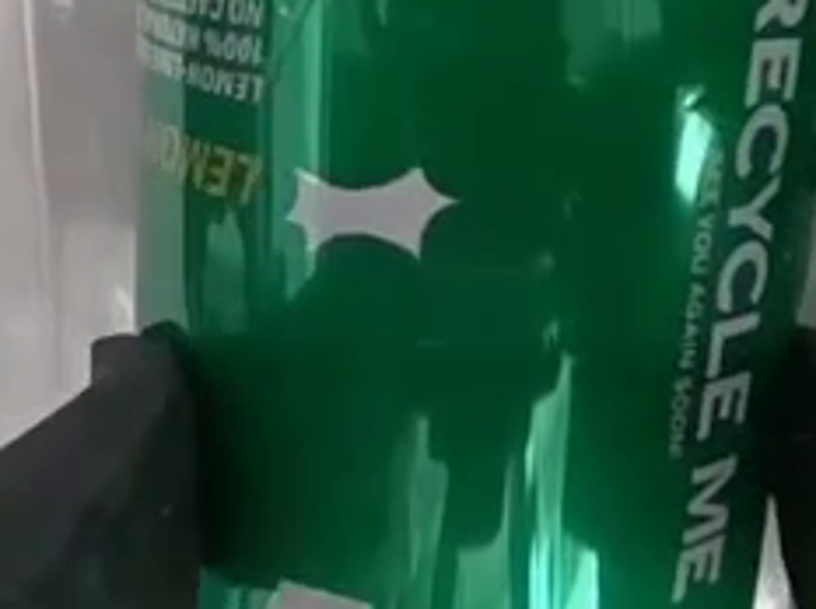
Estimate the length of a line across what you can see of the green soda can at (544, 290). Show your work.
Physical span ≈ 5.5 cm
Edges: (141, 290), (800, 290)
Span in pixels = 800 − 141 = 659 px
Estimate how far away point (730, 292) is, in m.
0.09
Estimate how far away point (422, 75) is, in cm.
8.0
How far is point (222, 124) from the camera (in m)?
0.09
